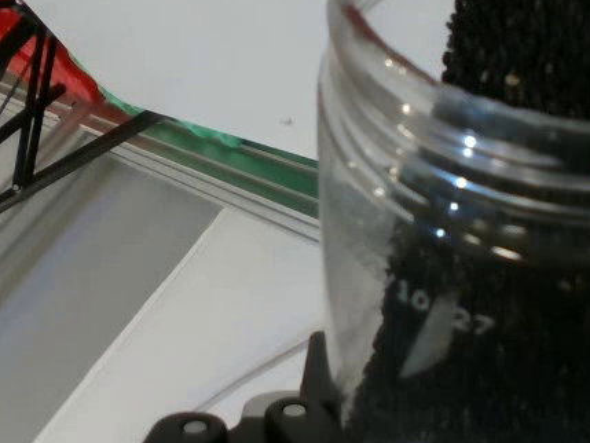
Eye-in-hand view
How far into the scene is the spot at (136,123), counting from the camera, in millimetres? 782 mm
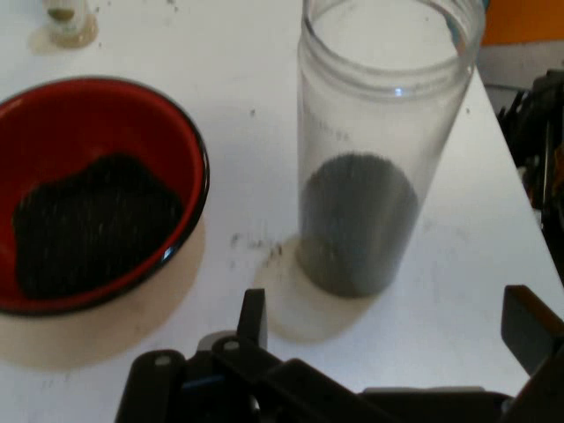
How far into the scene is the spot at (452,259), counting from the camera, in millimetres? 330 mm
